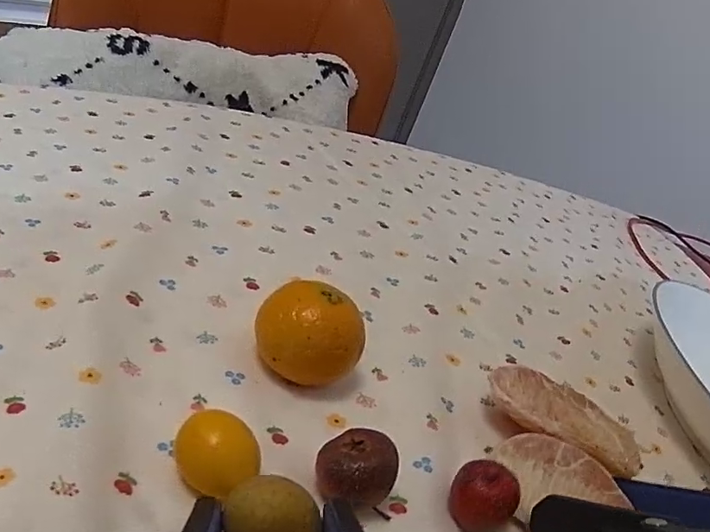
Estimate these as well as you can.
- Suppose you tipped the photo onto its side so its top edge faced right. Which of the large orange at (309, 332) or the small greenish-brown fruit at (272, 524) would sit nearer the left edge?
- the small greenish-brown fruit
- Viewed upside down, would the large orange at (309, 332) look lower in the photo than the small greenish-brown fruit at (272, 524)?
- yes
